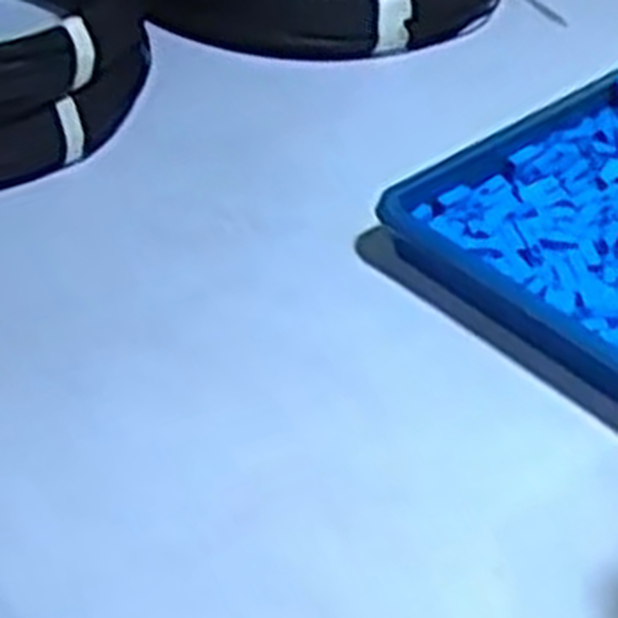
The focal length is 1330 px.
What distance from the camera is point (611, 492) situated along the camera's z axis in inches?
25.80

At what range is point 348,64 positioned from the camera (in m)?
0.945

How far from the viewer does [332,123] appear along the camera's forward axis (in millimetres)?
877

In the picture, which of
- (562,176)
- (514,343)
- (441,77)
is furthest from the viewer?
(441,77)

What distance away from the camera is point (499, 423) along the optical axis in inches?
26.75

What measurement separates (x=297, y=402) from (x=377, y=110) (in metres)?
0.284

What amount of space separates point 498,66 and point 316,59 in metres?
0.126

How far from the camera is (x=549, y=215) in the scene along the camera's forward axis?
795 mm

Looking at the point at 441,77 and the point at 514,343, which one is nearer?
the point at 514,343

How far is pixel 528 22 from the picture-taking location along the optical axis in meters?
0.990

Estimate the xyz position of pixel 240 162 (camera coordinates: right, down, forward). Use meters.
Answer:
(-0.043, -0.092, 0.839)

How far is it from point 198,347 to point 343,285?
9.4 cm

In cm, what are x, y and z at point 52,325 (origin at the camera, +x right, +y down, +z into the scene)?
(-13.9, 0.9, 71.6)

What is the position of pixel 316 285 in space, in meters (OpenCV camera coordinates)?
(0.004, -0.013, 0.750)

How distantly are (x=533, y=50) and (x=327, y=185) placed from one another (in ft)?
0.714

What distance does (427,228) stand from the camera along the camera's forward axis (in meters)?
0.765

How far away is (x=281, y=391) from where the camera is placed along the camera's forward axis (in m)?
0.683

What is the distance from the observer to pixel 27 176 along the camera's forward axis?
77.2cm

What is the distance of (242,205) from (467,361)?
0.185 m

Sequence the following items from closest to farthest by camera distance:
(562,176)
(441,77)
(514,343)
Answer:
(514,343)
(562,176)
(441,77)

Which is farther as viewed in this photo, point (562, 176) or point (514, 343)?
point (562, 176)

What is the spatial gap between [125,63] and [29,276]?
17.1 centimetres
